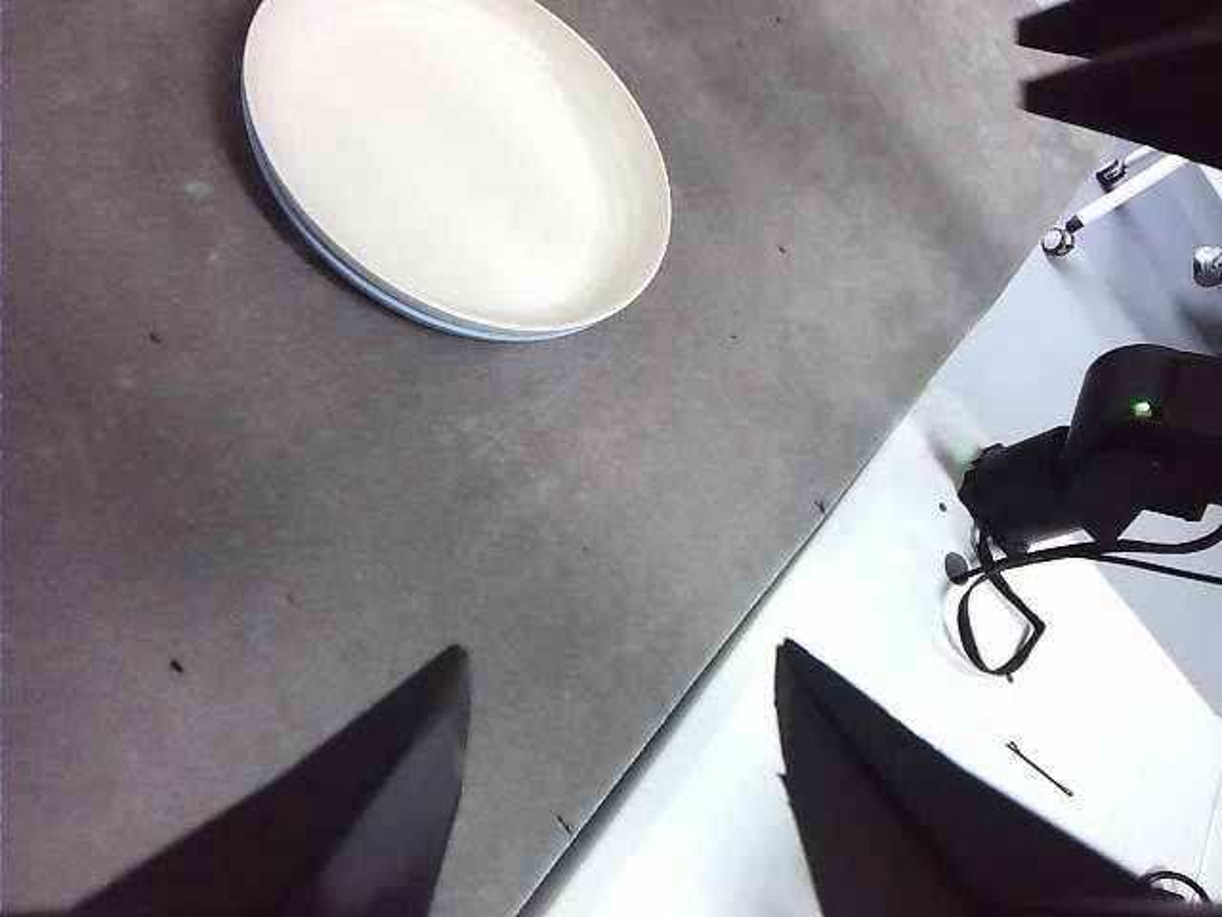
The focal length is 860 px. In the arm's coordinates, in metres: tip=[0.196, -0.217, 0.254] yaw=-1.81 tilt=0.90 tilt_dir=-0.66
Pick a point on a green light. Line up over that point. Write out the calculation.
Green light: at (1142, 409)
Spot straight below the gripper: (331, 790)
Gap right in the image ≈ 0.360 m
Gap up in the image ≈ 0.186 m
Image right, in the arm's axes = (cos(yaw), sin(yaw)) = (cos(-1.81), sin(-1.81)) = (-0.237, -0.972)
Image up, in the arm's axes = (-sin(yaw), cos(yaw)) = (0.972, -0.237)
Move = gap right × image right + gap up × image up = 0.360 × (-0.237, -0.972) + 0.186 × (0.972, -0.237) = (0.095, -0.394) m
Goal = tip + move = (0.196, -0.217) + (0.095, -0.394) = (0.291, -0.611) m
Length of the move = √(0.095² + (-0.394)²) = 0.405 m
Lined up before the move (within 0.02 m)? 0.405 ≥ 0.02, so no
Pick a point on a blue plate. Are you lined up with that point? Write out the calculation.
Blue plate: at (379, 297)
Spot straight below the gripper: (331, 790)
Gap right in the image ≈ -0.011 m, ignoring height (the point only appears right of the landing spot because of the viewpoint)
Gap up in the image ≈ 0.193 m
Image right, in the arm's axes = (cos(yaw), sin(yaw)) = (cos(-1.81), sin(-1.81)) = (-0.237, -0.972)
Image up, in the arm's axes = (-sin(yaw), cos(yaw)) = (0.972, -0.237)
Move = gap right × image right + gap up × image up = -0.011 × (-0.237, -0.972) + 0.193 × (0.972, -0.237) = (0.190, -0.035) m
Goal = tip + move = (0.196, -0.217) + (0.190, -0.035) = (0.386, -0.252) m
Length of the move = √(0.190² + (-0.035)²) = 0.193 m
Lined up (within 0.02 m)? 0.193 ≥ 0.02, so no
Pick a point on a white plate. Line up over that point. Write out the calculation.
White plate: at (461, 155)
Spot straight below the gripper: (331, 790)
Gap right in the image ≈ 0.019 m
Gap up in the image ≈ 0.289 m
Image right, in the arm's axes = (cos(yaw), sin(yaw)) = (cos(-1.81), sin(-1.81)) = (-0.237, -0.972)
Image up, in the arm's axes = (-sin(yaw), cos(yaw)) = (0.972, -0.237)
Move = gap right × image right + gap up × image up = 0.019 × (-0.237, -0.972) + 0.289 × (0.972, -0.237) = (0.276, -0.087) m
Goal = tip + move = (0.196, -0.217) + (0.276, -0.087) = (0.472, -0.304) m
Length of the move = √(0.276² + (-0.087)²) = 0.289 m
Lined up before the move (within 0.02 m)? 0.289 ≥ 0.02, so no
